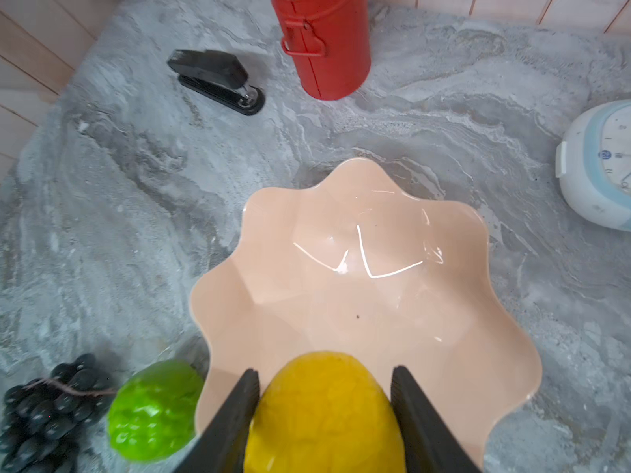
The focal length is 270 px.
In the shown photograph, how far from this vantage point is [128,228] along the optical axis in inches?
13.99

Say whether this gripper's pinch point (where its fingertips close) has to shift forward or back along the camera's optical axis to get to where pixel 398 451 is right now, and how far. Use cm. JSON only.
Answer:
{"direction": "back", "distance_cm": 2.1}

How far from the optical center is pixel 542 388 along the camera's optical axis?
208 mm

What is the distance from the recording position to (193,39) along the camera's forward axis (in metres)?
0.414

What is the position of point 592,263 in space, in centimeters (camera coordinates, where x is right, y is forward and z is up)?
(23.5, 21.8, -2.1)

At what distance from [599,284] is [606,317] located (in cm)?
2.4

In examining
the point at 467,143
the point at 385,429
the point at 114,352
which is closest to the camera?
the point at 385,429

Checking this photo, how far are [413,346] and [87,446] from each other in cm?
36.3

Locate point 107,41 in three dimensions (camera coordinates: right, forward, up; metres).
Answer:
(-0.368, 0.471, 0.324)

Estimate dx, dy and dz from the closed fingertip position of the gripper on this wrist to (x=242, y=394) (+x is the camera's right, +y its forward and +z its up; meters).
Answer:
(-0.023, -0.014, 0.004)

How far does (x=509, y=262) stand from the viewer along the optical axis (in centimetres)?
23.4

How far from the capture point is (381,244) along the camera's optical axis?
25.1 centimetres

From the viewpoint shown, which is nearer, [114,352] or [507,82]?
[507,82]

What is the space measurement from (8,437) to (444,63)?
55.4cm

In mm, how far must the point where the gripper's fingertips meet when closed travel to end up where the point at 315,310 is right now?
167

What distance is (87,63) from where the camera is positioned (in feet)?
1.544

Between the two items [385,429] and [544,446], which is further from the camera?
[544,446]

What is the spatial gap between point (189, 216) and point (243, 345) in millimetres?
175

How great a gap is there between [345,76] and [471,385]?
0.299 m

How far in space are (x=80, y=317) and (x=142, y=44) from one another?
41.1 cm

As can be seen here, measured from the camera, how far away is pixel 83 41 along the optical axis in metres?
0.517

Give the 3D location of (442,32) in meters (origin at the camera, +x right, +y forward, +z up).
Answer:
(0.151, 0.306, 0.227)

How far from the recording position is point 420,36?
0.312 meters

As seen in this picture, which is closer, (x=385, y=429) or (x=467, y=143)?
(x=385, y=429)

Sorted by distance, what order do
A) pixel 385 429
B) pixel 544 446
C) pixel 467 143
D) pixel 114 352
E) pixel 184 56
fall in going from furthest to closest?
pixel 184 56 > pixel 114 352 > pixel 467 143 > pixel 544 446 > pixel 385 429

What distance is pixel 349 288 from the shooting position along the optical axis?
0.259 m

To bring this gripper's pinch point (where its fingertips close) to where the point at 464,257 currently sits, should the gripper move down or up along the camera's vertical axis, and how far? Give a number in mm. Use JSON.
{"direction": "up", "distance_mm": 33}
